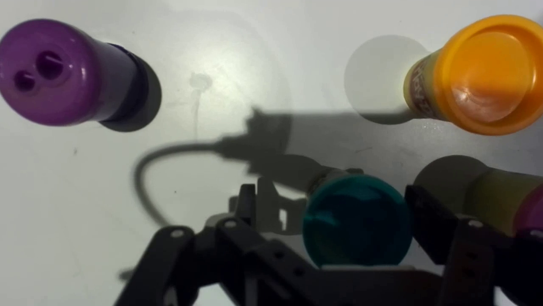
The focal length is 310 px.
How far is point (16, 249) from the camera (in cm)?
19.9
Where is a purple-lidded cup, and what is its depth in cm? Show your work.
Position in the image: (74, 79)
Edge pixels: (74, 27), (74, 123)
Apparent span = 123 - 27 = 96 px
Real span ≈ 4.0 cm
Distance from the camera = focal length · real span / apparent span = 310 · 4.0 / 96 = 12.9 cm
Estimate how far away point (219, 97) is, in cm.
18.8
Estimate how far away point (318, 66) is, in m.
0.185
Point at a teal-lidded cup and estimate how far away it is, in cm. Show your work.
Position in the image: (357, 217)
Edge pixels: (303, 218), (410, 216)
Apparent span = √((410 - 303)² + (218 - 216)²) = 107 px
Real span ≈ 4.8 cm
Distance from the camera = focal length · real span / apparent span = 310 · 4.8 / 107 = 13.9 cm
